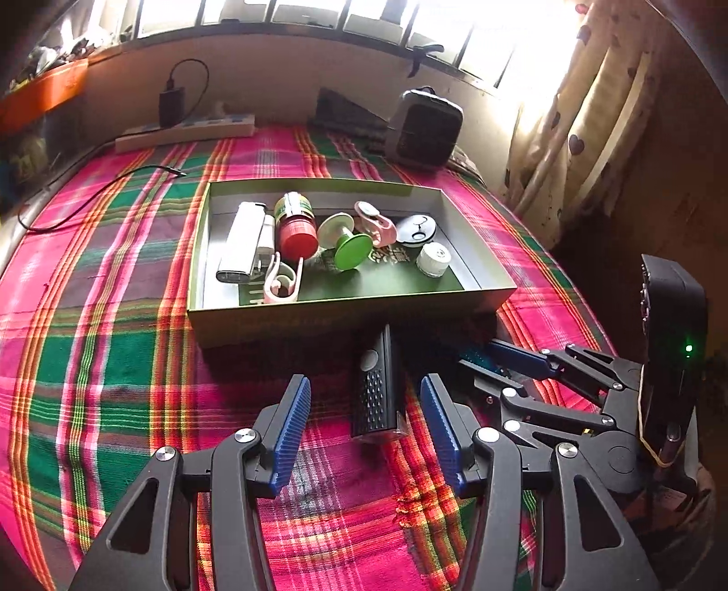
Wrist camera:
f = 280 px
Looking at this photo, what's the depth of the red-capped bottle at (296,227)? 191 millimetres
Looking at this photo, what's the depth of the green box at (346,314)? 162 millimetres
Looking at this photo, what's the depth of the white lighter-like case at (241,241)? 168 millimetres
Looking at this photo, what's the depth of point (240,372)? 147 millimetres
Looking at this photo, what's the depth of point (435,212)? 301 millimetres
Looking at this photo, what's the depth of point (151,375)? 126 millimetres
